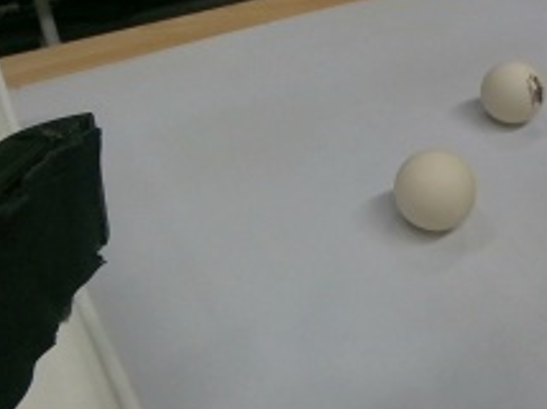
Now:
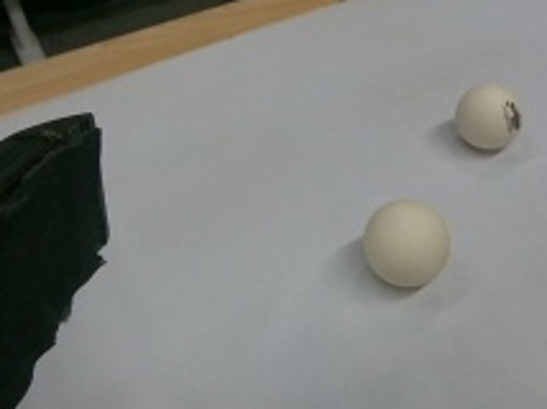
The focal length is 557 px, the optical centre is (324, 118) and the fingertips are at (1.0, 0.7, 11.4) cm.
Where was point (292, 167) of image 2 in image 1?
[324, 130]
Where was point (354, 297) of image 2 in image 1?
[383, 239]
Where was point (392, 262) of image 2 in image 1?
[421, 203]
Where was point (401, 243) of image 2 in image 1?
[430, 185]
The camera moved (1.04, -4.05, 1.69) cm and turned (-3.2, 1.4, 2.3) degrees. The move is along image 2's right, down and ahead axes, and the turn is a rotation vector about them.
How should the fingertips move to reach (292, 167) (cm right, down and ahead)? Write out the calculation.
Match in image 1: (324, 130)
Lens distortion: small
Without the rotation = (324, 130) rotated by (3.2, -1.4, -2.3) degrees = (310, 99)
Parallax in y = 99 - 167 = -68 px
Pixels from centre = 99 - 118 = -19 px
Depth = (focal length * move down - pixels from centre * move ahead) / parallax = (557 * (-4.05) - (-19) * 1.69) / (-68) = (-2255.85 - (-32.11)) / (-68) = -2223.74 / (-68) = 32.7 cm
Right of the camera = (x - centre x) * depth / focal length = (292 - 324) * 32.7 / 557 = -1.9 cm
Down from the camera = (y - centre y) * depth / focal length = (167 - 118) * 32.7 / 557 = 2.9 cm
From the fingertips = (right, down, depth) - fingertips = (-1.9, 2.9, 32.7) - (1.0, 0.7, 11.4) = (-2.9, 2.2, 21.3) cm
Between the fingers? no
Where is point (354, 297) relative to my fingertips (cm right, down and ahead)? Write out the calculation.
Match in image 1: (383, 239)
Lens distortion: small
Without the rotation = (383, 239) rotated by (3.2, -1.4, -2.3) degrees = (373, 204)
Parallax in y = 204 - 297 = -93 px
Pixels from centre = 204 - 118 = 86 px
Depth = (focal length * move down - pixels from centre * move ahead) / parallax = (557 * (-4.05) - 86 * 1.69) / (-93) = (-2255.85 - 145.34) / (-93) = -2401.19 / (-93) = 25.8 cm
Right of the camera = (x - centre x) * depth / focal length = (354 - 324) * 25.8 / 557 = 1.4 cm
Down from the camera = (y - centre y) * depth / focal length = (297 - 118) * 25.8 / 557 = 8.3 cm
From the fingertips = (right, down, depth) - fingertips = (1.4, 8.3, 25.8) - (1.0, 0.7, 11.4) = (0.4, 7.6, 14.4) cm
Between the fingers? no
